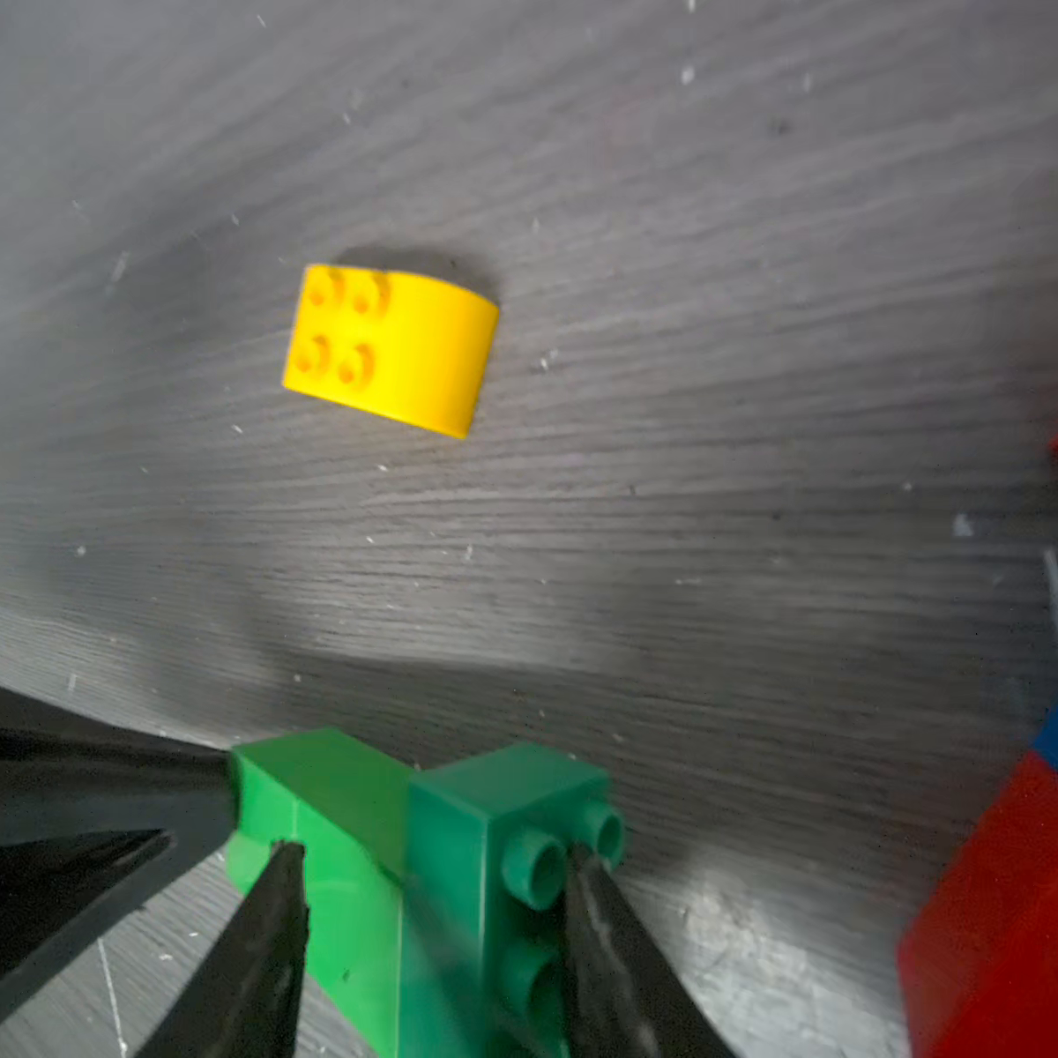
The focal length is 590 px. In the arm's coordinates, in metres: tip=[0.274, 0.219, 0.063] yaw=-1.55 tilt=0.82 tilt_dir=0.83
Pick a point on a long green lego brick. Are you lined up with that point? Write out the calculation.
Long green lego brick: pixel (321, 791)
Spot straight below the gripper: (447, 871)
Error right in the image ≈ -0.042 m
Error up in the image ≈ 0.000 m
Image right, in the arm's axes = (cos(yaw), sin(yaw)) = (cos(-1.55), sin(-1.55)) = (0.021, -1.000)
Image up, in the arm's axes = (-sin(yaw), cos(yaw)) = (1.000, 0.021)
Move = error right × image right + error up × image up = -0.042 × (0.021, -1.000) + 0.000 × (1.000, 0.021) = (-0.001, 0.042) m
Target = tip + move = (0.274, 0.219) + (-0.001, 0.042) = (0.273, 0.261) m
Distance to move = √((-0.001)² + 0.042²) = 0.042 m
Lined up (within 0.02 m)? 0.042 ≥ 0.02, so no
